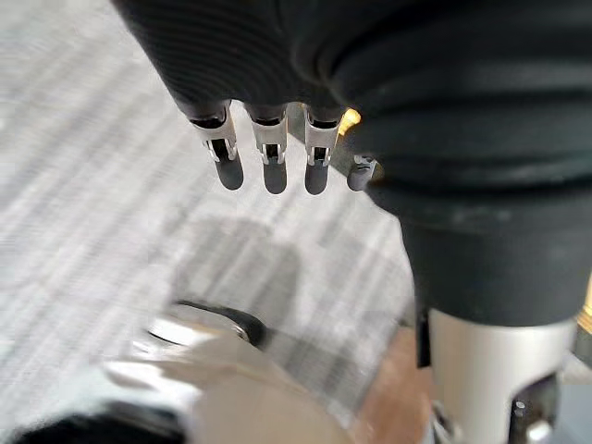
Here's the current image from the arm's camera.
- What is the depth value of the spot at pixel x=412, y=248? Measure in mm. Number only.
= 55
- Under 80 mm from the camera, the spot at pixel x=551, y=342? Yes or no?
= Yes.
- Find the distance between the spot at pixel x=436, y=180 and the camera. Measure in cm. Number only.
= 4.6
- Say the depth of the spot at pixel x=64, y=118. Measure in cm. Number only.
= 52.2
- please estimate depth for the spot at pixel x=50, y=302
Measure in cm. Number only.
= 47.0
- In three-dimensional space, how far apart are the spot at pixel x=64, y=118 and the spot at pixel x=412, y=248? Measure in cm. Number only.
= 69.8
